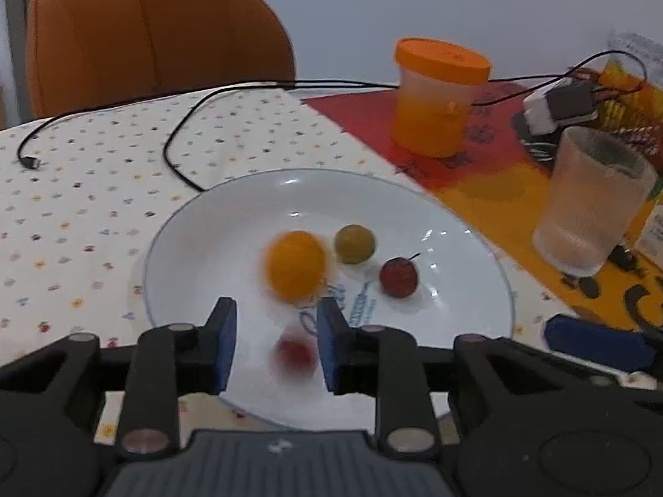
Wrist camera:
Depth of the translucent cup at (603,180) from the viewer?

10.2 in.

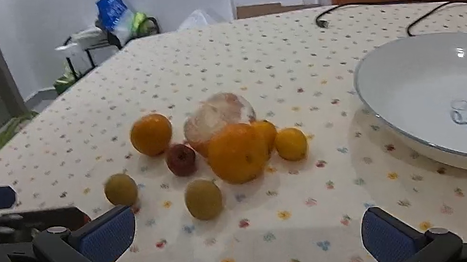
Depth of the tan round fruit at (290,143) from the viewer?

10.3 in.

